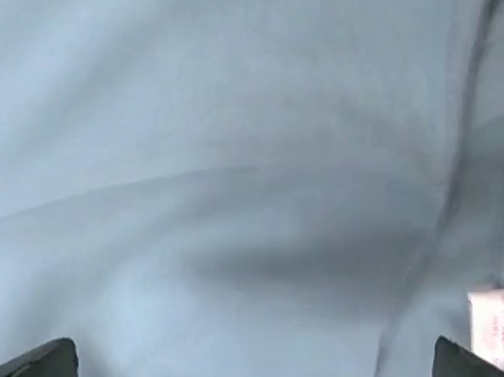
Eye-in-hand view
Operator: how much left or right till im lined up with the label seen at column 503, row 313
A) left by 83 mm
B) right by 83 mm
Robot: B) right by 83 mm
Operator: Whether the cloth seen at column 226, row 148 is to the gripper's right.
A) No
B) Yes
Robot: A) No
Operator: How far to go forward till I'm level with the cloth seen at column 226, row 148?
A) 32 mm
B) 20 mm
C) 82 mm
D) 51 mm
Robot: C) 82 mm
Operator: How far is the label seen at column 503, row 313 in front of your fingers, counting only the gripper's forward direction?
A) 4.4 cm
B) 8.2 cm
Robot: A) 4.4 cm
